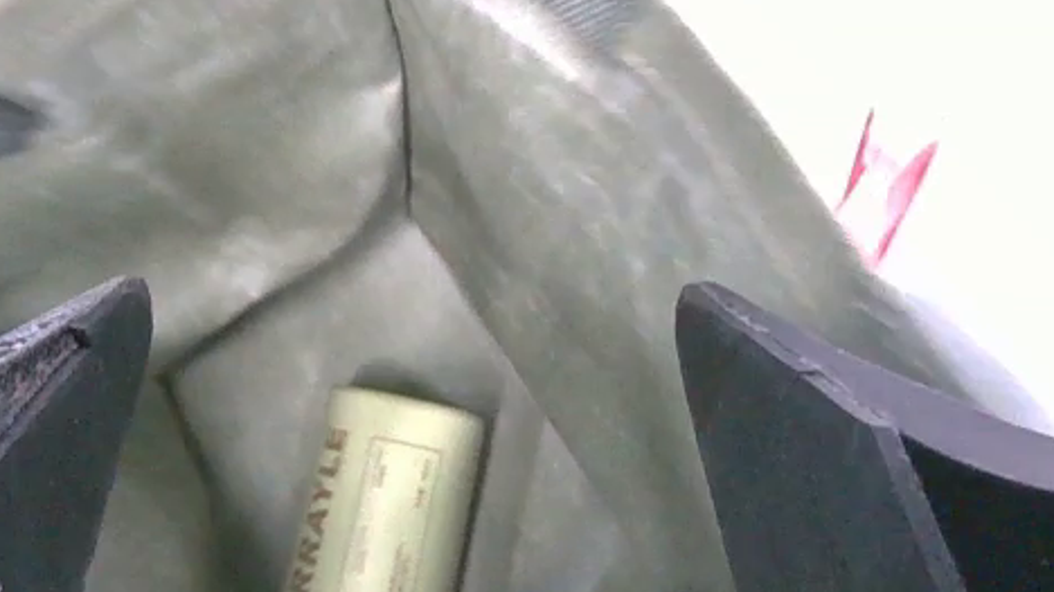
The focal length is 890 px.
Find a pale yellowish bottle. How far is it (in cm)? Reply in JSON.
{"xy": [374, 550], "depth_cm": 33.4}
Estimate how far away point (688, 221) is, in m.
0.202
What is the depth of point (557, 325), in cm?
32.1
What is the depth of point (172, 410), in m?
0.415
